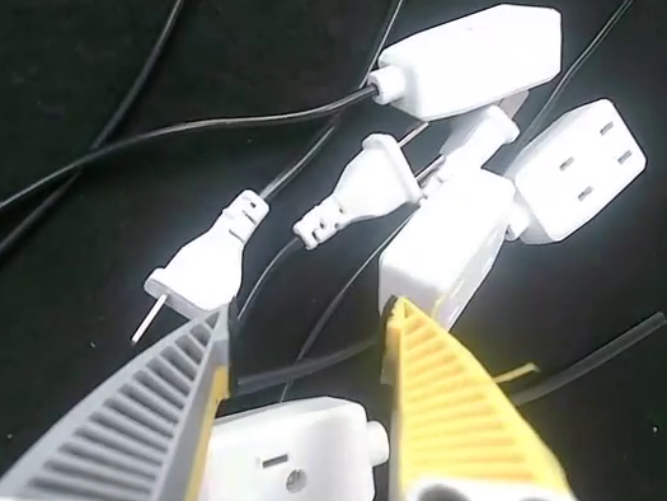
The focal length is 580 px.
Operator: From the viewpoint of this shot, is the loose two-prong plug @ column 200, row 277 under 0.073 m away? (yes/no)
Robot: no
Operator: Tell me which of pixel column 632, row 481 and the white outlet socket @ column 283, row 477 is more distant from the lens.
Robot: pixel column 632, row 481
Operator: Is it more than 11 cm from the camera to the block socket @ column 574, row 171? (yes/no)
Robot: yes
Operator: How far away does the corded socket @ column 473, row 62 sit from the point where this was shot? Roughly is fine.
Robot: 17 cm
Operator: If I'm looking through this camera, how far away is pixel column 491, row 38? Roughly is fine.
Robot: 17 cm
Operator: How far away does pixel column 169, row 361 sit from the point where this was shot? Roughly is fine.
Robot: 11 cm
